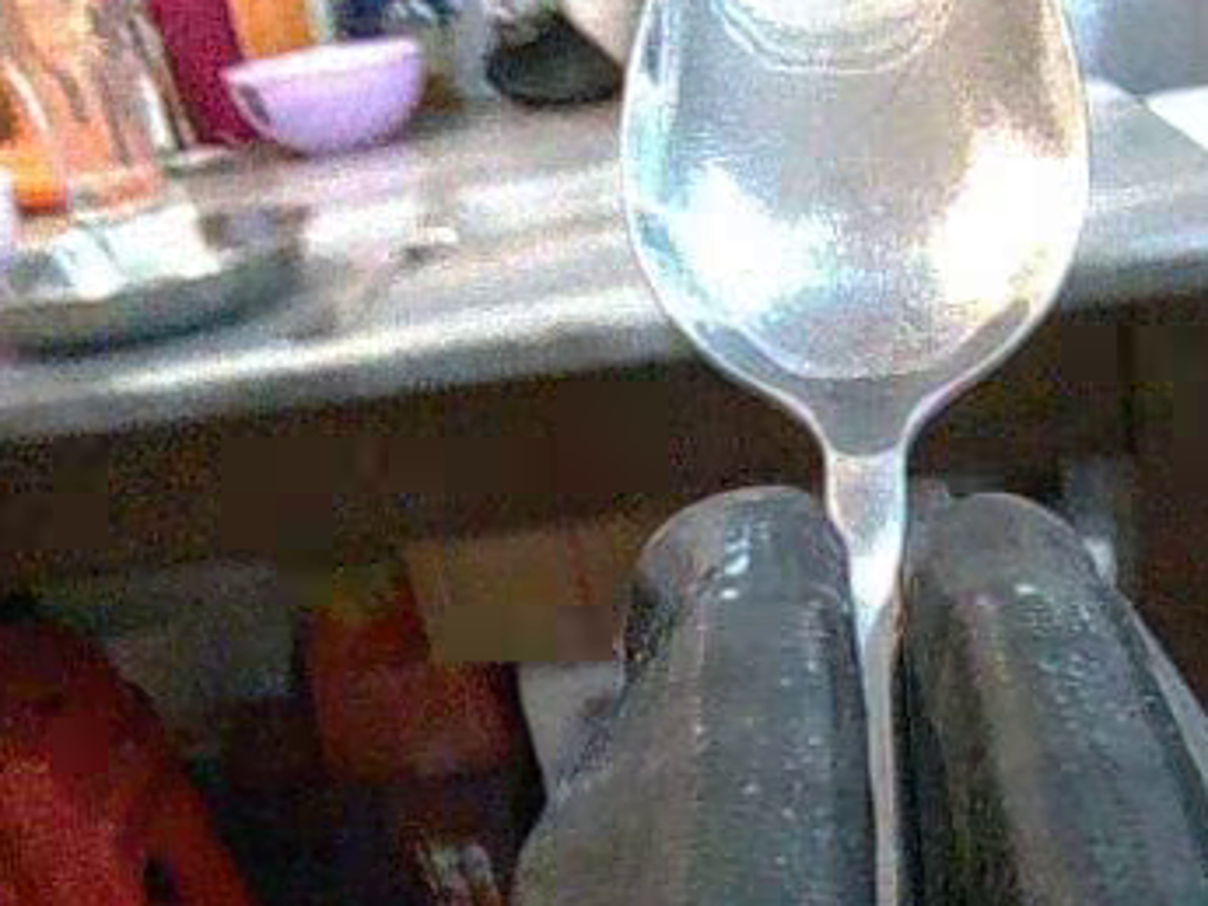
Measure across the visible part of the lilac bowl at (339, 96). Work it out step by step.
True span ≈ 12.3 cm
Endpoints: (246, 115), (421, 80)
Span in the image = √((421 - 246)² + (115 - 80)²) = 178 px
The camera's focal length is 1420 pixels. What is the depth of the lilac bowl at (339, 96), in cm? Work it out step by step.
Distance = focal length · true span / span in the image = 1420 · 12.3 / 178 = 98.1 cm
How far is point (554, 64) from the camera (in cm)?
105.5
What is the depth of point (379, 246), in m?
0.709
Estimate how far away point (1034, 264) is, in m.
0.112
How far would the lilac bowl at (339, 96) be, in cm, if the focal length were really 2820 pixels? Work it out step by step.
Distance = focal length · true span / span in the image = 2820 · 12.3 / 178 = 194.9 cm
